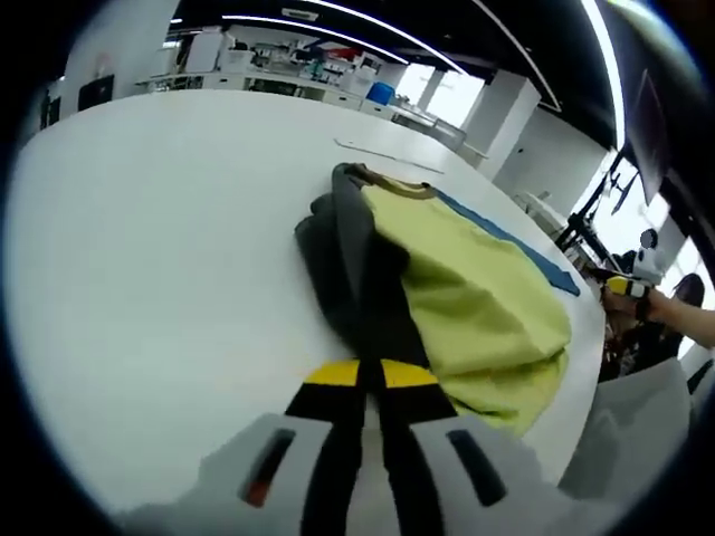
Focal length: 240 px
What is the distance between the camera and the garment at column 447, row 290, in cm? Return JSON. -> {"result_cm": 15.7}
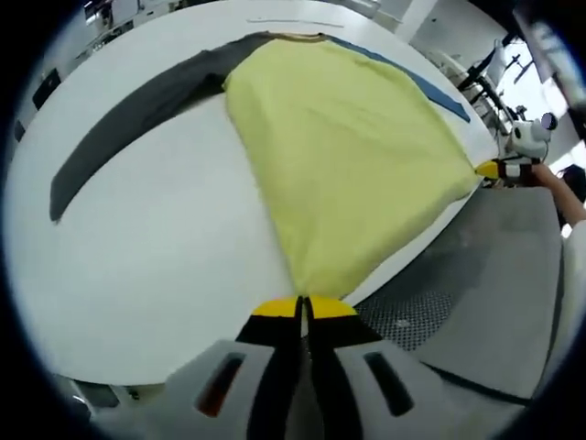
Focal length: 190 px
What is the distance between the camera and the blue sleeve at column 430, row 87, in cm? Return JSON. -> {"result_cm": 33.4}
